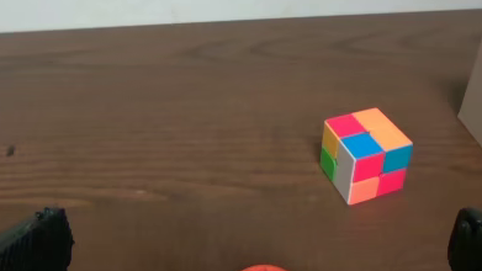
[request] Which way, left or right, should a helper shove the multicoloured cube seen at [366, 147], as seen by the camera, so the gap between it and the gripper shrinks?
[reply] Left.
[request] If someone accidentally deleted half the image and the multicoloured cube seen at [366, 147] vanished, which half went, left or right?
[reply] Right.
